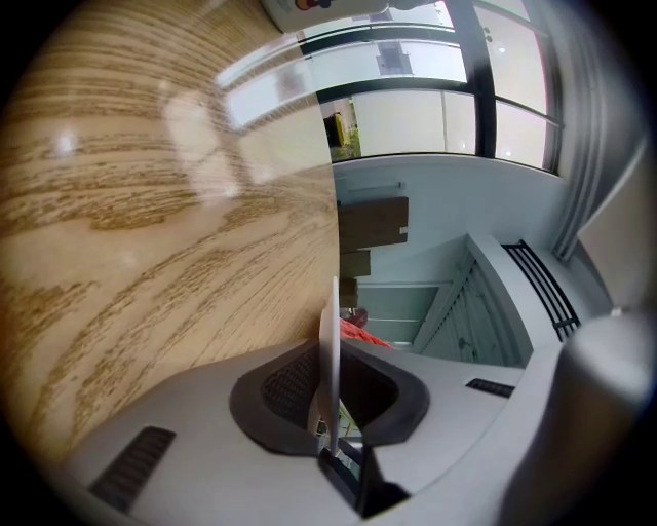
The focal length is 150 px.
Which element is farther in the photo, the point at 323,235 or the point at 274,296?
the point at 323,235

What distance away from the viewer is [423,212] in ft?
5.99

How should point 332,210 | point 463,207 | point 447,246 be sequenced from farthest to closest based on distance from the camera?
point 447,246 > point 463,207 > point 332,210

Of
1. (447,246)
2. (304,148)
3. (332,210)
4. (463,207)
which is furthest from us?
(447,246)

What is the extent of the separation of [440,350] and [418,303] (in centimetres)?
127.5

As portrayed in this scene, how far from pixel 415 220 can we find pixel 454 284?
5.126 feet

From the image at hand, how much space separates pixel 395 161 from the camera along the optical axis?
61.83 inches

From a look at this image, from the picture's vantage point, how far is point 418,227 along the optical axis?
1977 millimetres

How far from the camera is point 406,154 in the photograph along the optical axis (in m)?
1.58

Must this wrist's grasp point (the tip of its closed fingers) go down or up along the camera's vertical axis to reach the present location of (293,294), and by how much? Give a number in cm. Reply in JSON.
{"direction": "up", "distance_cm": 3.0}

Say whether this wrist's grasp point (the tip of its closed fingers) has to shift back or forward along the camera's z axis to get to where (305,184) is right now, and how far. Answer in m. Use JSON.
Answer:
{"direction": "forward", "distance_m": 0.025}

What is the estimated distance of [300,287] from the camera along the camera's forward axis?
0.12m

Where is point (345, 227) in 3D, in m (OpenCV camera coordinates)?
(0.263, -0.470, 2.014)

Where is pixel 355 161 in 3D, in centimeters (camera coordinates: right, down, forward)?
(37.3, -125.5, 170.2)

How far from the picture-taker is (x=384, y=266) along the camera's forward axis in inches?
101.23

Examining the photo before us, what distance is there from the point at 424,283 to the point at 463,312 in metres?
0.91

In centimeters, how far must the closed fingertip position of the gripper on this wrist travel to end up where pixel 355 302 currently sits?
284.9

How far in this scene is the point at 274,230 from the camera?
92mm

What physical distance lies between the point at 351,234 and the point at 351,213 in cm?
31.0

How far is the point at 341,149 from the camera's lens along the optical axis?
1.83m

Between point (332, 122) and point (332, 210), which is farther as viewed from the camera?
point (332, 122)

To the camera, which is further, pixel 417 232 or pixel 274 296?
pixel 417 232

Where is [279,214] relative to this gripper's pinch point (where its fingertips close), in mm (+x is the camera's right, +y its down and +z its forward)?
(-38, -85, -14)

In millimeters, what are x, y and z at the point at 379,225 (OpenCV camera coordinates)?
(685, -479, 1888)

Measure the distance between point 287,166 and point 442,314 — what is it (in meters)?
3.97

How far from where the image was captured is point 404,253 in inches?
90.62

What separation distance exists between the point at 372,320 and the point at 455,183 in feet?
10.92
